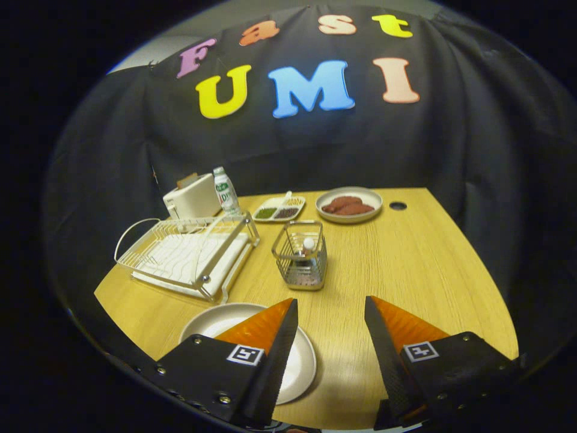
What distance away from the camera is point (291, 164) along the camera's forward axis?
80.9cm

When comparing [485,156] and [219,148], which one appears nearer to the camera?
[485,156]

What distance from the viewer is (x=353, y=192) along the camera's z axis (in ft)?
2.009

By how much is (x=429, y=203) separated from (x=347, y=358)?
0.523m

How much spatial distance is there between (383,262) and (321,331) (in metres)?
0.188

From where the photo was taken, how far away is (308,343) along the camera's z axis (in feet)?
0.708

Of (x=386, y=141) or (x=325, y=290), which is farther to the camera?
(x=386, y=141)

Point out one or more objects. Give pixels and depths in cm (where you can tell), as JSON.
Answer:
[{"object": "dish rack", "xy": [186, 256], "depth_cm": 47.6}, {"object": "wire basket", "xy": [300, 256]}, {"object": "divided dish", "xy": [279, 208], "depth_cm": 61.6}, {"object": "bottle", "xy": [226, 191], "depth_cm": 60.4}, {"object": "plate", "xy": [303, 355], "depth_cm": 19.9}, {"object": "toaster", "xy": [192, 195], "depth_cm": 58.7}]

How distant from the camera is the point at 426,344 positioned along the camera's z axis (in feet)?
0.171

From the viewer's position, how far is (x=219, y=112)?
0.742 meters

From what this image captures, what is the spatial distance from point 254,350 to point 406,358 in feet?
0.220

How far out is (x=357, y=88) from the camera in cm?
56.6

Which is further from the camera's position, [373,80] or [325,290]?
[373,80]

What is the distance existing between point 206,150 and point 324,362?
0.995 meters

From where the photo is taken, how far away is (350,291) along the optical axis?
0.290 m

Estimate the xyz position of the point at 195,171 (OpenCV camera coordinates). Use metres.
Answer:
(-0.499, -0.266, 0.933)

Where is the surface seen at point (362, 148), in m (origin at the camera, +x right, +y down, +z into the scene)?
(0.276, -0.314, 0.696)

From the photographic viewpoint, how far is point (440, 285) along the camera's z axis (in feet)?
0.765
